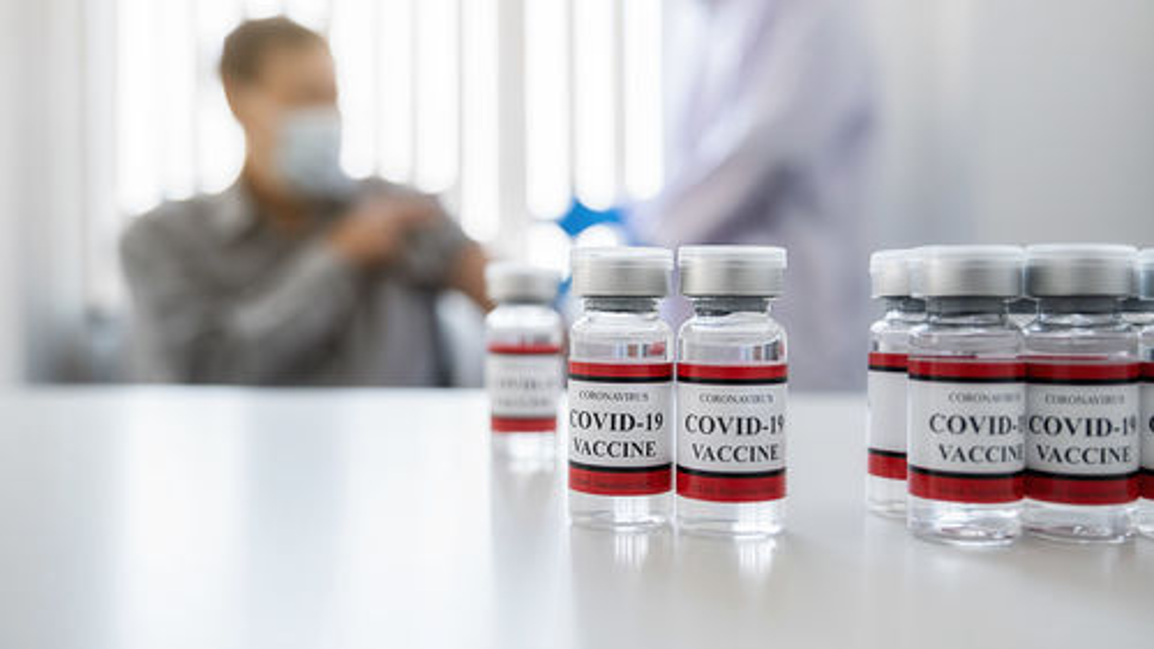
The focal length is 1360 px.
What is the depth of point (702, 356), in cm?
26.0
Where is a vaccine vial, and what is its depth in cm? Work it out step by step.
Pixel: (965, 396)
Opposite edges: (965, 245), (965, 543)
Size in pixels = 543 - 245 = 298 px
Physical size ≈ 5.4 cm
Distance = focal length · physical size / size in pixels = 1360 · 5.4 / 298 = 24.6 cm
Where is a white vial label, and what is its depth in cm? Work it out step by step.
Pixel: (965, 430)
Opposite edges: (963, 361), (970, 502)
Size in pixels = √((970 - 963)² + (502 - 361)²) = 141 px
Physical size ≈ 2.6 cm
Distance = focal length · physical size / size in pixels = 1360 · 2.6 / 141 = 25.1 cm
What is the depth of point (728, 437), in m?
0.257
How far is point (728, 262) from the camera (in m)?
0.256
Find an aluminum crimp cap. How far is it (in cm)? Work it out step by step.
Pixel: (965, 271)
Opposite edges: (910, 271), (1021, 271)
Size in pixels = 1021 - 910 = 111 px
Physical size ≈ 2.0 cm
Distance = focal length · physical size / size in pixels = 1360 · 2.0 / 111 = 24.5 cm
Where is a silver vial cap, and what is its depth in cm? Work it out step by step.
Pixel: (732, 271)
Opposite edges: (679, 269), (783, 271)
Size in pixels = √((783 - 679)² + (271 - 269)²) = 104 px
Physical size ≈ 2.0 cm
Distance = focal length · physical size / size in pixels = 1360 · 2.0 / 104 = 26.2 cm
